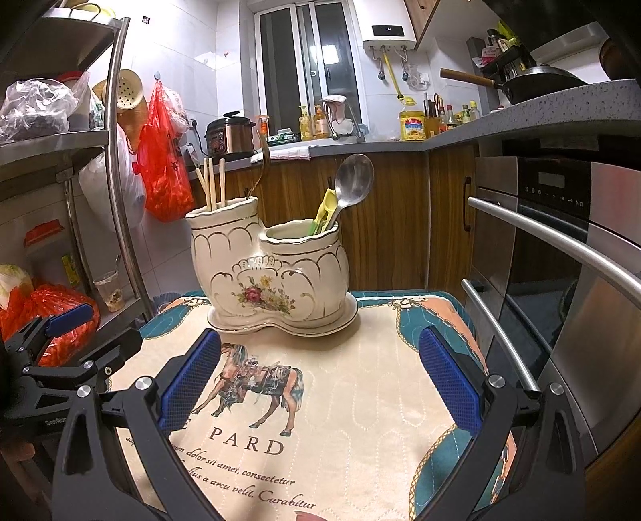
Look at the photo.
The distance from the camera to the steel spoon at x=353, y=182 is 21.6 cm.
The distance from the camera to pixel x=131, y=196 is 64.8 cm.
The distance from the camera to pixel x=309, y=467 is 12.3 cm.
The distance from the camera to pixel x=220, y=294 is 24.3 cm.
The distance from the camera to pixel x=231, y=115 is 115.9 cm.
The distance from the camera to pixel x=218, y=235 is 22.5 cm.
